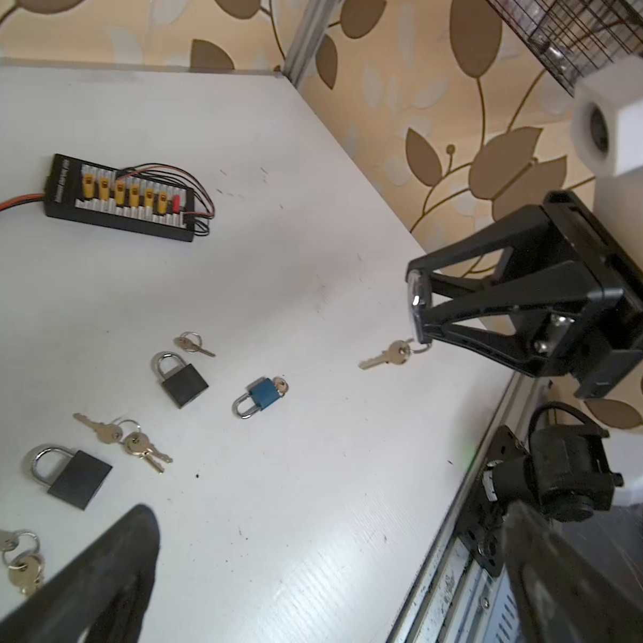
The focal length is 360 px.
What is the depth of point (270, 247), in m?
0.490
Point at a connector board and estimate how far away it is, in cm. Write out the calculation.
Pixel: (89, 195)
Edges: (116, 228), (126, 176)
Apparent size = sqrt((126 - 116)^2 + (228 - 176)^2) = 53 px
True size: about 5.9 cm
Distance = focal length * true size / apparent size = 360 * 5.9 / 53 = 40.1 cm
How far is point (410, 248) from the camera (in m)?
0.666
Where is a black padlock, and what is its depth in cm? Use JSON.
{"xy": [81, 476], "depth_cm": 26.9}
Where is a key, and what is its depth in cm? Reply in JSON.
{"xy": [3, 541], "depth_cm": 24.0}
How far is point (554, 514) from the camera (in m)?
0.387
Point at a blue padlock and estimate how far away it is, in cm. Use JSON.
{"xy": [267, 389], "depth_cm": 38.0}
